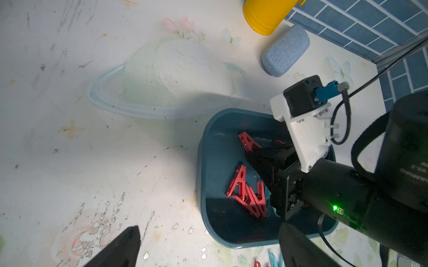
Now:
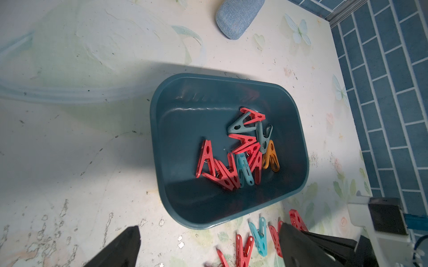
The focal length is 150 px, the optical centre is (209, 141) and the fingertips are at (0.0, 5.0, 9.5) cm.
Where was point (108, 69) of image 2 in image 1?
[171, 94]
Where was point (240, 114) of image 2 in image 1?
[273, 146]
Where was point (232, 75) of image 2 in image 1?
[269, 108]
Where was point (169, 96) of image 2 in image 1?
[217, 123]
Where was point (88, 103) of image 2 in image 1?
[152, 118]
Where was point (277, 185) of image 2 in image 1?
[303, 222]
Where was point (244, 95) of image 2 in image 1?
[281, 130]
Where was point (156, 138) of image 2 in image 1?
[205, 156]
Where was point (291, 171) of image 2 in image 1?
[321, 211]
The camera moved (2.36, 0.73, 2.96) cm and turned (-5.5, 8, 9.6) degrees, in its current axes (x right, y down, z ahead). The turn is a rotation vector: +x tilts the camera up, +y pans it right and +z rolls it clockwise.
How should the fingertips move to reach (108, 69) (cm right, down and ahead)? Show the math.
In image 1: (171, 94)
Lens distortion: small
Corrected for the turn = (171, 94) rotated by (5.5, -8, -9.6) degrees = (137, 84)
Disparity in x = 137 - 108 = 29 px
Pixels from centre = 137 - 209 = -72 px
Depth = (focal length * move right - pixels from centre * move ahead) / disparity = (150 * 2.36 - (-72) * 2.96) / 29 = (354 - (-213.12)) / 29 = 567.12 / 29 = 19.6 cm
Right of the camera: about -13.1 cm
Down from the camera: about -8.8 cm
Offset = (right, down, depth) - fingertips = (-13.1, -8.8, 19.6) - (0.0, 5.0, 9.5) = (-13.1, -13.8, 10.1) cm
Between the fingers? no
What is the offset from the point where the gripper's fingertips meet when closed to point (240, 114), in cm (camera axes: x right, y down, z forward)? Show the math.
In image 1: (273, 146)
Lens distortion: small
Corrected for the turn = (273, 146) rotated by (5.5, -8, -9.6) degrees = (249, 123)
Disparity in x = 249 - 240 = 9 px, too small to triangulate
Depth: about 28.2 cm
Right of the camera: about 5.8 cm
Down from the camera: about -4.8 cm
Offset = (right, down, depth) - fingertips = (5.8, -4.8, 28.2) - (0.0, 5.0, 9.5) = (5.8, -9.8, 18.7) cm
Between the fingers? no
